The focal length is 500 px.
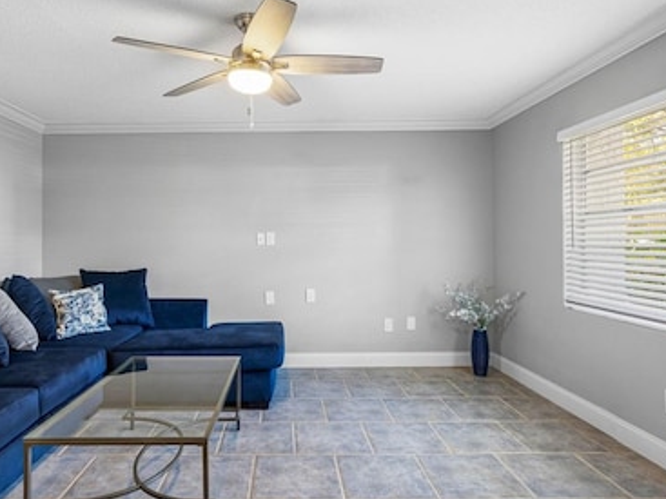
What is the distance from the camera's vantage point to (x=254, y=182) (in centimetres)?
490

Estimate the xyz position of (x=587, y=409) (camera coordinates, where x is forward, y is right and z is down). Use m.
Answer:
(3.53, 1.66, 1.05)

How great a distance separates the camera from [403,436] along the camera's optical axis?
320cm

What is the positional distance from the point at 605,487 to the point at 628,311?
1.08m

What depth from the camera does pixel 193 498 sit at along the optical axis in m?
2.30

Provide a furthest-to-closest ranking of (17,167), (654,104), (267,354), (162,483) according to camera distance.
(17,167) > (267,354) > (654,104) > (162,483)

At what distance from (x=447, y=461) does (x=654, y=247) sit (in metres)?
1.67

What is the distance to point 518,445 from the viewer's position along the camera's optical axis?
312 cm

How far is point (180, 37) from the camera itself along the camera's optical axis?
2.78m

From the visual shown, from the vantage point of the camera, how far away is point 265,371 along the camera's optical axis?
12.0 ft

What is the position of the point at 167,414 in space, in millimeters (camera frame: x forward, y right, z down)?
(2614, -895, 882)

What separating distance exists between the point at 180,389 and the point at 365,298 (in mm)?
2637

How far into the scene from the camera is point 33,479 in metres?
2.41

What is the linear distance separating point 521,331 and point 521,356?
217 millimetres

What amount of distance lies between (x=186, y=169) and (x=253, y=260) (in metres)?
1.13

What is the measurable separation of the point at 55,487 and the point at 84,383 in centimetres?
83

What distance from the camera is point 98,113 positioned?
4321mm

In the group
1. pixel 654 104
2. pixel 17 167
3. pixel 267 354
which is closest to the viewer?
pixel 654 104

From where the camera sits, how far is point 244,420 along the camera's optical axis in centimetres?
339

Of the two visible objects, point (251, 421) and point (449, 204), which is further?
point (449, 204)

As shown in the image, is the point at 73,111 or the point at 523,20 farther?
the point at 73,111

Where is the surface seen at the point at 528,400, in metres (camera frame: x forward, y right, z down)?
(4.01, 1.46, 1.14)

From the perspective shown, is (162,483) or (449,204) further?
(449,204)
